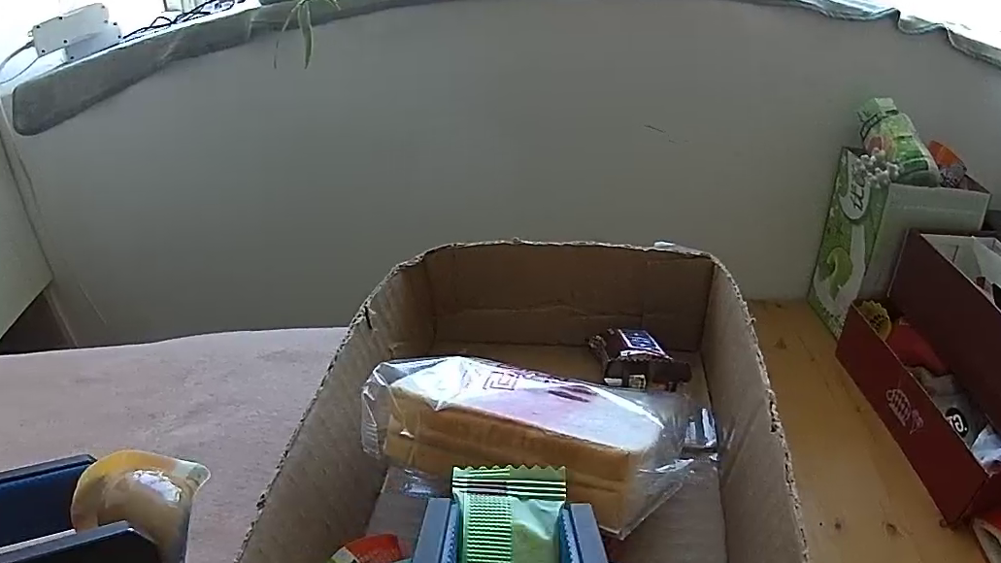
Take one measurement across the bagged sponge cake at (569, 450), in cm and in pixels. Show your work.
True span ≈ 11.6 cm
Endpoints: (363, 411), (686, 473)
Span in pixels = sqrt((686 - 363)^2 + (473 - 411)^2) = 329 px
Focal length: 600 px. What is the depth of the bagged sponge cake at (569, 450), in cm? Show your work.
Distance = focal length * true span / span in pixels = 600 * 11.6 / 329 = 21.2 cm
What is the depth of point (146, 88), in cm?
59.6
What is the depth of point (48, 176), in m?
0.653
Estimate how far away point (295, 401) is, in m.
0.322
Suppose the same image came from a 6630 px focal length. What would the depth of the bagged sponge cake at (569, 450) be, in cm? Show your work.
Distance = focal length * true span / span in pixels = 6630 * 11.6 / 329 = 233.8 cm
